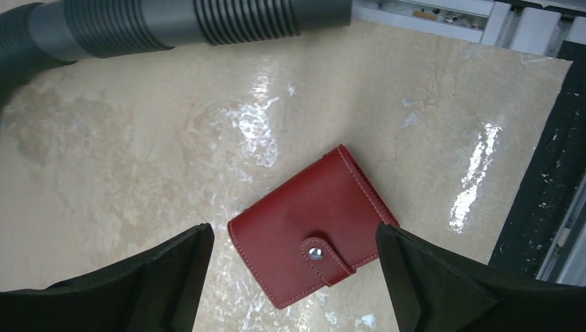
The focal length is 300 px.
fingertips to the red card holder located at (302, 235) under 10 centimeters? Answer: yes
